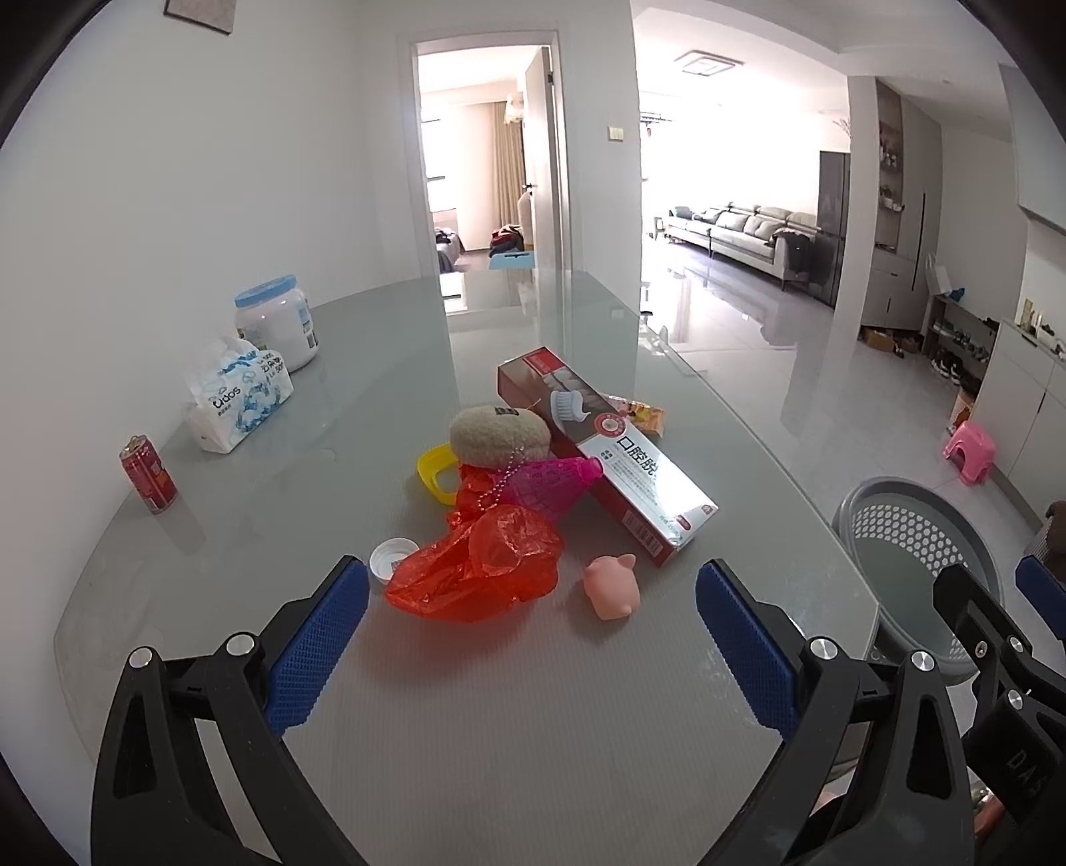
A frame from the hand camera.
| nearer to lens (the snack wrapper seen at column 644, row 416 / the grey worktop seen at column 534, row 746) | grey worktop |
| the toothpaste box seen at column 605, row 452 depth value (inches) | 12 |
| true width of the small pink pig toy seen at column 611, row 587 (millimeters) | 35 |
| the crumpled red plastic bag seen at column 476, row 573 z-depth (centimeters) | 20 |
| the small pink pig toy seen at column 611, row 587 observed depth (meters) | 0.24 |
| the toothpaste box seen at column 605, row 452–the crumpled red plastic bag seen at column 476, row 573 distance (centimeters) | 14 |
